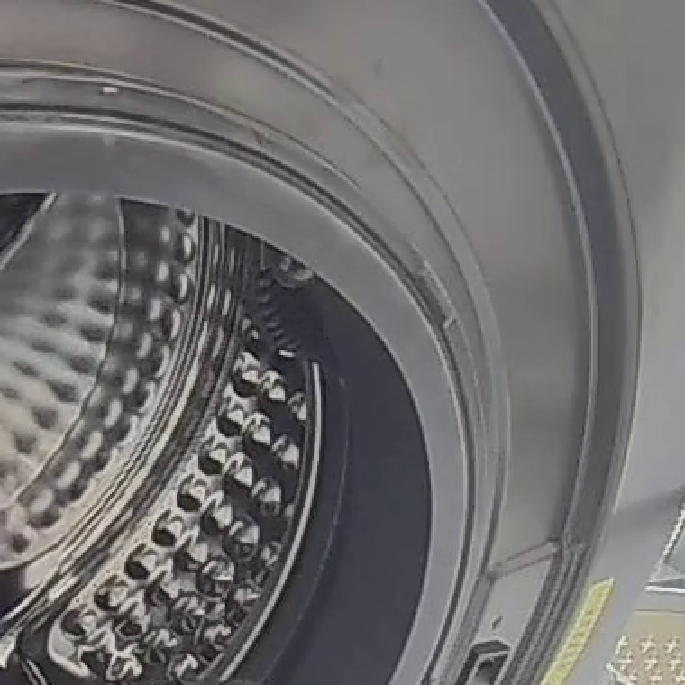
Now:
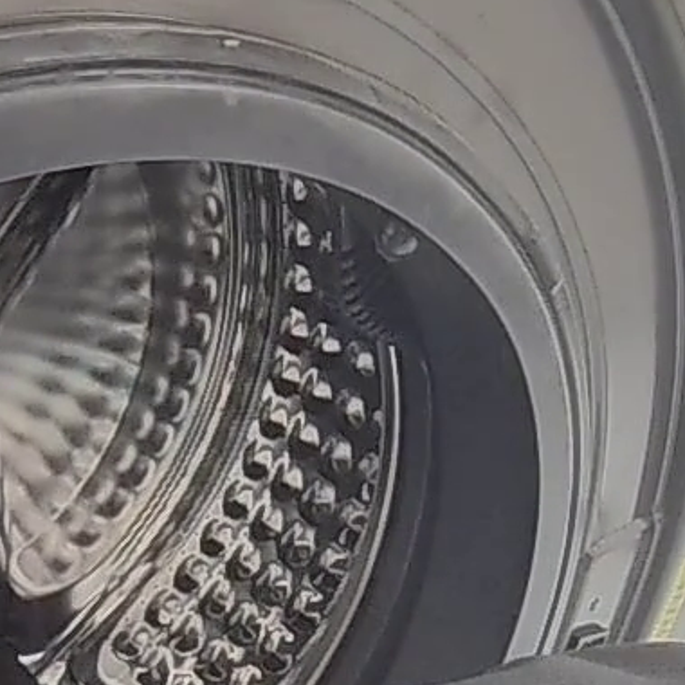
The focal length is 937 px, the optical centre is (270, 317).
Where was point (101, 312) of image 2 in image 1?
[78, 300]
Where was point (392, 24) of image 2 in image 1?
[285, 75]
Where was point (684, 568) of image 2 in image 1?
[594, 594]
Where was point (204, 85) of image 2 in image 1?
[89, 133]
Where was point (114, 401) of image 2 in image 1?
[83, 388]
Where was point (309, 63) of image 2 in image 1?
[196, 113]
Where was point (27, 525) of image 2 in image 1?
out of view
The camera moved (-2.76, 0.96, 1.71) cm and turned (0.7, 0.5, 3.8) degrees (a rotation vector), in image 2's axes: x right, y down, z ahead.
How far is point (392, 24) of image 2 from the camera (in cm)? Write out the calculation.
Same point in image 1: (285, 75)
Lens distortion: too large to triangulate
Depth ≈ 19.0 cm
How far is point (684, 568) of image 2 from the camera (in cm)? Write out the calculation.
Same point in image 1: (594, 594)
Lens distortion: too large to triangulate
Depth ≈ 35.2 cm
